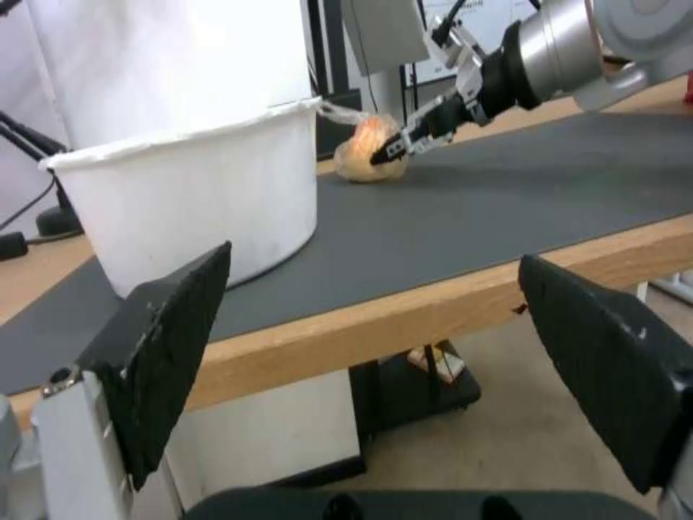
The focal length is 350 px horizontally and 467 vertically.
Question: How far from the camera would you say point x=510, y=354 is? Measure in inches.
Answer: About 55.3 inches

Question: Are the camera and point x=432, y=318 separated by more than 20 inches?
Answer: No

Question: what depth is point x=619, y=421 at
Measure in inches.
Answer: About 3.2 inches

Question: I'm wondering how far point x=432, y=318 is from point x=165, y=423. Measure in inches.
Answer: About 7.0 inches

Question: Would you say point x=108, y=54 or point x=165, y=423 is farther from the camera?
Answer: Point x=108, y=54

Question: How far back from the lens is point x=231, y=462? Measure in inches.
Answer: About 41.1 inches

